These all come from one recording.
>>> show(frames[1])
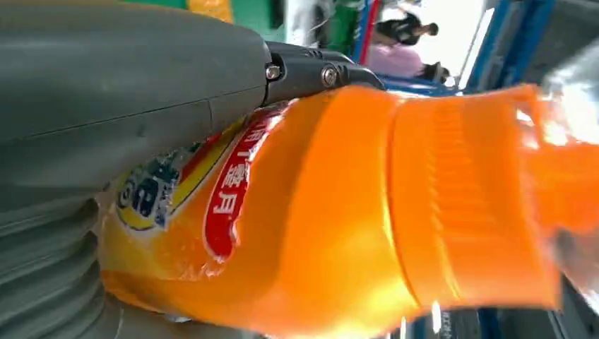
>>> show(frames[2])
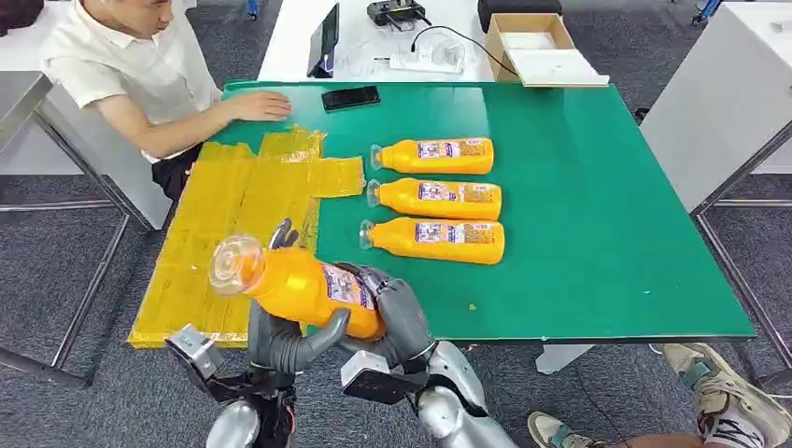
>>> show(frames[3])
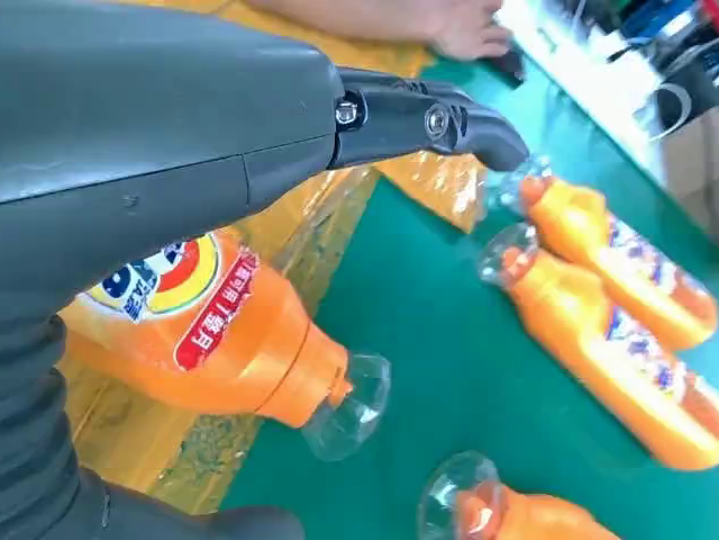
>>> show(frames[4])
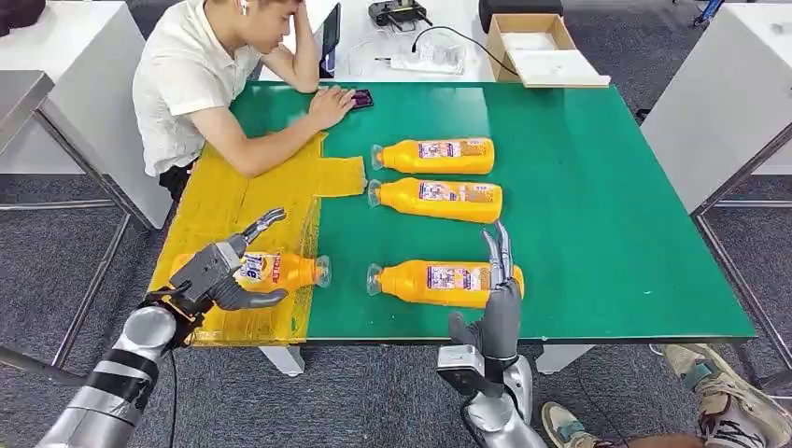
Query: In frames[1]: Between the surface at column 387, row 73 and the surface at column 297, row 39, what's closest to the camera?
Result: surface at column 297, row 39
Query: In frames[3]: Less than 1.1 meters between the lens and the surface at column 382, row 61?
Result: yes
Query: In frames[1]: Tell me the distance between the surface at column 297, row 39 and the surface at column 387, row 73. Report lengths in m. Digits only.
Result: 1.97
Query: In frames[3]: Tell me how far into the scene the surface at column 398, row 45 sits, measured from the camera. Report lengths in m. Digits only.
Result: 0.52
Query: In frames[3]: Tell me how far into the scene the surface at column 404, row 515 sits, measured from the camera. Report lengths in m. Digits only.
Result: 0.29
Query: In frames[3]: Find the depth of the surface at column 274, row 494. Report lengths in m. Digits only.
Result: 0.26
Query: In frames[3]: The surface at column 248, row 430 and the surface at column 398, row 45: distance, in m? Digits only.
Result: 0.42
